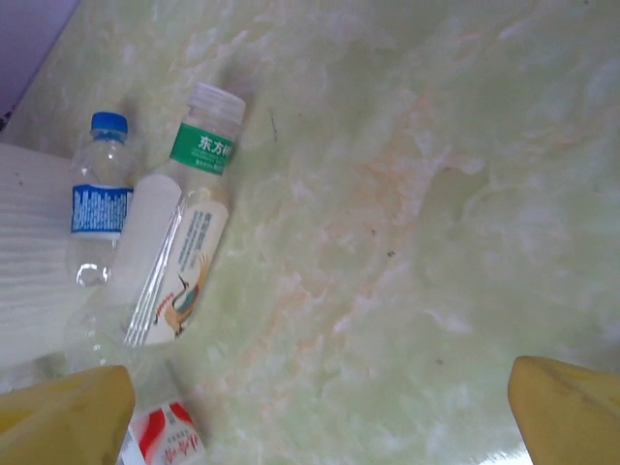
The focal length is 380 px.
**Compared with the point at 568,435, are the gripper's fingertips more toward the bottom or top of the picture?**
top

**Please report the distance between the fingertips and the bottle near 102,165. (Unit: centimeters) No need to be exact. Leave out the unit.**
32

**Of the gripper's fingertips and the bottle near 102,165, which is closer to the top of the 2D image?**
the bottle near 102,165

